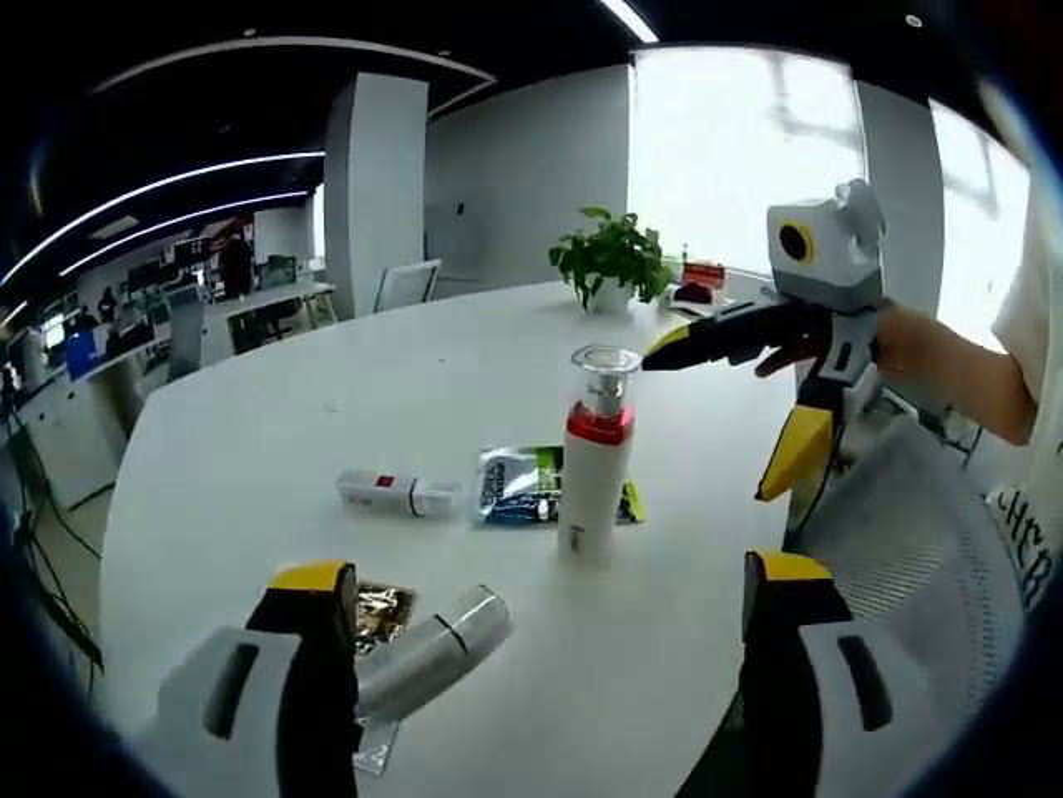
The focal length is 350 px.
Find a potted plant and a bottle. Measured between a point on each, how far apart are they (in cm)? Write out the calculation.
Potted plant: at (610, 265), depth ≈ 96.0 cm
Bottle: at (600, 428), depth ≈ 20.4 cm
Gap in the image plane ≈ 44.0 cm
Depth gap = 96.0 − 20.4 = 75.6 cm
Straight-line distance = √(gap in the image plane² + depth gap²) = √(44.0² + 75.6²) = 87.5 cm
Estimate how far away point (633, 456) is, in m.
0.40
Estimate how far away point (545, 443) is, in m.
0.42
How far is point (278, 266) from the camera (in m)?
2.56
